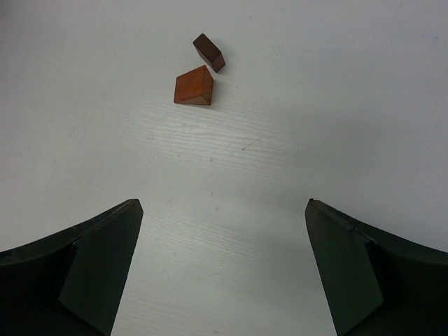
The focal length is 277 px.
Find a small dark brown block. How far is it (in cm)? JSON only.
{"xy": [209, 53], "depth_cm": 26.7}
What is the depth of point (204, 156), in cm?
29.5
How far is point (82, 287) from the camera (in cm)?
9.0
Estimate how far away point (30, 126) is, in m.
0.329
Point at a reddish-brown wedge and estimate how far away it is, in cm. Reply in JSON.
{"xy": [194, 87], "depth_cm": 26.7}
